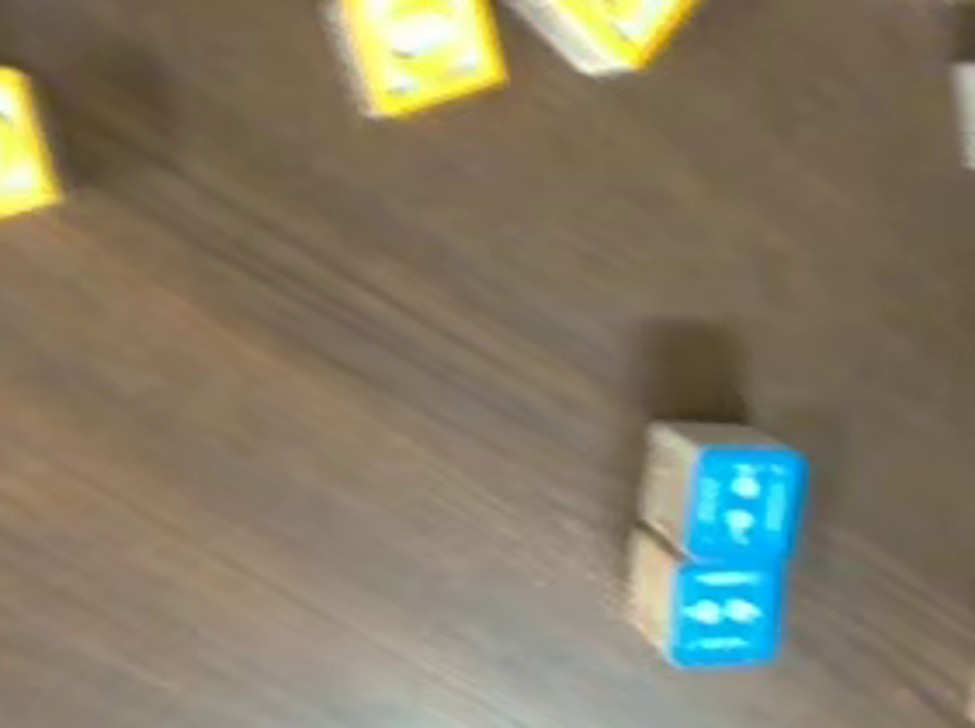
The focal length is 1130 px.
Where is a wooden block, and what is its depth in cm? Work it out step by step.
Pixel: (407, 12)
Edges: (346, 59), (491, 10)
Span in pixels = sqrt((491 - 346)^2 + (59 - 10)^2) = 153 px
Actual span: about 3.5 cm
Depth = focal length * actual span / span in pixels = 1130 * 3.5 / 153 = 25.8 cm
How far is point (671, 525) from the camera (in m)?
0.310
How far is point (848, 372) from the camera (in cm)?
33.1
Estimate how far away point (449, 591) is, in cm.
32.3
